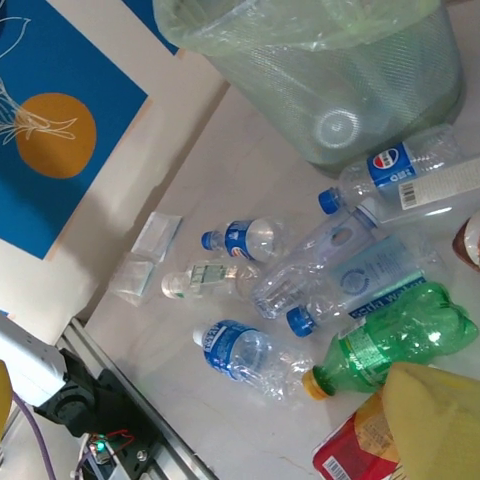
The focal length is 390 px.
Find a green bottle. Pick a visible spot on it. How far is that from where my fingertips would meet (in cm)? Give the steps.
Where the fingertips would meet: pixel (197, 380), depth ≈ 9.4 cm
Green bottle: pixel (421, 327), depth ≈ 32.4 cm
Ahead = object depth − fingertip depth = 32.4 − 9.4 = 23.0 cm
Right of the fingertips ≈ 19.0 cm
Down from the fingertips ≈ 3.9 cm
Straight-line distance = √(ahead² + right² + down²) = √(23.0² + 19.0² + 3.9²) = 30.1 cm
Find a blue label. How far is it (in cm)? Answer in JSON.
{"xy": [390, 167], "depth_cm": 42.2}
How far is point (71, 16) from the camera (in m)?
0.73
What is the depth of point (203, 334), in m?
0.50
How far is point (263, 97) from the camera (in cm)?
43.6
